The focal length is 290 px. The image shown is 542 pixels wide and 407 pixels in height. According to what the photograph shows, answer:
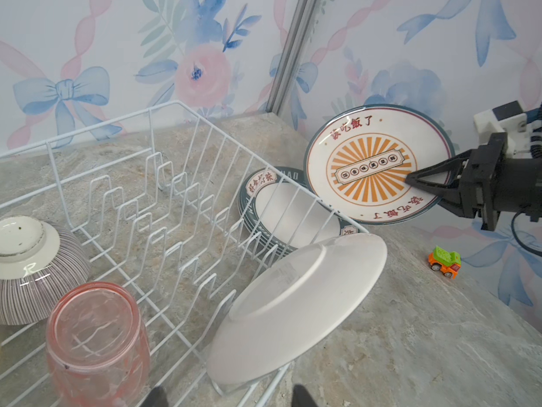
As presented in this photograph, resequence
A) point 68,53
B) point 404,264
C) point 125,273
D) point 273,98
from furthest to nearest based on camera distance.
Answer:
1. point 273,98
2. point 404,264
3. point 68,53
4. point 125,273

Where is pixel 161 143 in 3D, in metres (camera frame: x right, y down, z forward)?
(-0.213, -0.106, 0.548)

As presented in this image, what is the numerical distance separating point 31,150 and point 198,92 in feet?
1.107

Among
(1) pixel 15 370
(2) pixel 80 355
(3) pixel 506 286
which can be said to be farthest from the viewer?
(3) pixel 506 286

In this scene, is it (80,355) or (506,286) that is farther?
(506,286)

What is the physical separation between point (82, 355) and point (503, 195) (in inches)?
17.43

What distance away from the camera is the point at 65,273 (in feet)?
0.841

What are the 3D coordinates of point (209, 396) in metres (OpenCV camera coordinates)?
(-0.064, 0.186, 0.281)

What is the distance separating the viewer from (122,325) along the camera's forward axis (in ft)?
0.638

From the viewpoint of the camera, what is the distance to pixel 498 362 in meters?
0.449

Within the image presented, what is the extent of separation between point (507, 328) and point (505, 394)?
0.391 feet

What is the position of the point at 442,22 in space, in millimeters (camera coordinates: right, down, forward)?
(278, -277, 567)

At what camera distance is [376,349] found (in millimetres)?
394

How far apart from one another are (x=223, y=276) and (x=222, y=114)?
1.481 ft

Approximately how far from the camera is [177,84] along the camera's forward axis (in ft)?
1.942

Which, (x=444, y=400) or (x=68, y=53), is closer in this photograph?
(x=444, y=400)

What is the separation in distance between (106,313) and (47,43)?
0.403 metres

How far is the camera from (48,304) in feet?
0.791

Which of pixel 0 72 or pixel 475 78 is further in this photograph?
pixel 475 78

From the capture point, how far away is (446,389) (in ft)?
1.270

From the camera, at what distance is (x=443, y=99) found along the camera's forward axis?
0.591 meters

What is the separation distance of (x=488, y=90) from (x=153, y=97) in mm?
575

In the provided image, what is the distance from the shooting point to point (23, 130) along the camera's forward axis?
42.3cm
